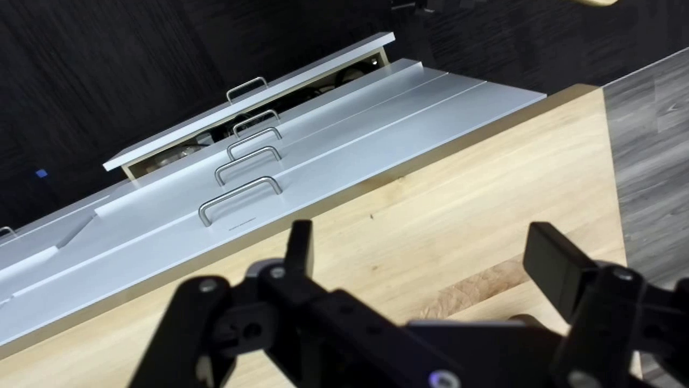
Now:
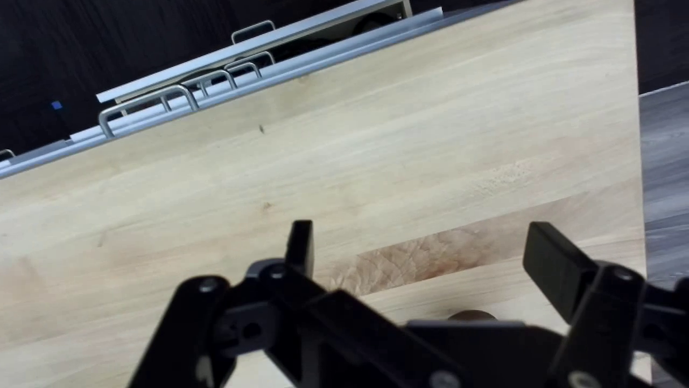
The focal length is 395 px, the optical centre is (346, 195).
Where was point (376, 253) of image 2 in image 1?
[452, 287]
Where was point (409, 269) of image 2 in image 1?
[474, 294]
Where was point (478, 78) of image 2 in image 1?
[515, 163]
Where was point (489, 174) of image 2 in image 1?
[524, 222]
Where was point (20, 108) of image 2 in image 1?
[2, 181]
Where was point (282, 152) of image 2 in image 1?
[386, 229]
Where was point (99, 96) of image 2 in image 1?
[105, 165]
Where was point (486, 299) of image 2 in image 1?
[527, 305]
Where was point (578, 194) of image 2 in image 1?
[581, 226]
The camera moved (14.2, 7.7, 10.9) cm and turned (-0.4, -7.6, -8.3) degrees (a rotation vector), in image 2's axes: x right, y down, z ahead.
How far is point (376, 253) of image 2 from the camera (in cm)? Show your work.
In image 1: (452, 287)
Lens distortion: small
With the camera's turn undone = (452, 287) rotated by (0.4, 7.6, 8.3) degrees = (495, 307)
Parallax in x = 495 - 376 = 119 px
Pixels from centre = 495 - 346 = 149 px
Depth = (focal length * move right - pixels from centre * move ahead) / parallax = (395 * 14.2 - 149 * 10.9) / 119 = (5609 - 1624.1) / 119 = 3984.9 / 119 = 33.5 cm
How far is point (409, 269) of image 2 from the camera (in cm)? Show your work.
In image 1: (474, 294)
Lens distortion: small
With the camera's turn undone = (474, 294) rotated by (0.4, 7.6, 8.3) degrees = (518, 318)
Parallax in x = 518 - 409 = 109 px
Pixels from centre = 518 - 346 = 172 px
Depth = (focal length * move right - pixels from centre * move ahead) / parallax = (395 * 14.2 - 172 * 10.9) / 109 = (5609 - 1874.8) / 109 = 3734.2 / 109 = 34.3 cm
